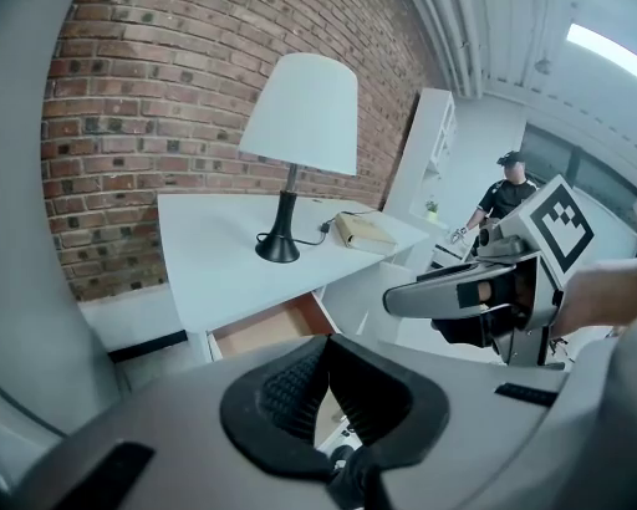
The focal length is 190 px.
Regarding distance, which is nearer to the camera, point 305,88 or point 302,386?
point 302,386

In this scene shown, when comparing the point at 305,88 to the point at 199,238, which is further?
the point at 199,238

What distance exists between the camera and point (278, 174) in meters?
0.846

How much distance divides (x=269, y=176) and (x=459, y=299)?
871mm

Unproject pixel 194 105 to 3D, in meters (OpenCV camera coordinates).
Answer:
(-0.416, -0.495, 0.455)

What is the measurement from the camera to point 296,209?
2.481ft

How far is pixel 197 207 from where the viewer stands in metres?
0.514

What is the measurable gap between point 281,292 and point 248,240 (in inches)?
7.25

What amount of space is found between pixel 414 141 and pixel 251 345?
1897 mm

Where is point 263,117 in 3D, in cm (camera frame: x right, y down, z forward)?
(-8.1, -19.7, 22.7)

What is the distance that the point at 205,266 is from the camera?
0.988 ft

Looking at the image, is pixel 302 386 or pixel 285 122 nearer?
pixel 302 386

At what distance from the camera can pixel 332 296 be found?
3.806ft

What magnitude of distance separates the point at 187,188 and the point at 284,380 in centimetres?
75.9

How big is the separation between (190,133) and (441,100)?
1924 millimetres

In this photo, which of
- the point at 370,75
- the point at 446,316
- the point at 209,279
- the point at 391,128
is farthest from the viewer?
the point at 391,128

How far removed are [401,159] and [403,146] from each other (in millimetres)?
141

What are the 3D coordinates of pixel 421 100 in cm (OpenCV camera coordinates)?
(93.5, -141.1, 127.4)

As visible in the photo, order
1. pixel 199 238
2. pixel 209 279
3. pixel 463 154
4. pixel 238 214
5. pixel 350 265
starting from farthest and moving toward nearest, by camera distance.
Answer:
pixel 463 154 > pixel 238 214 > pixel 350 265 > pixel 199 238 > pixel 209 279

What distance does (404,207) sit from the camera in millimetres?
1623

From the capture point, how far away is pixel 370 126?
1117 millimetres

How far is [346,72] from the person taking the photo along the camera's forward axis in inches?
8.30

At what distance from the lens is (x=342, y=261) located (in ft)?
1.490
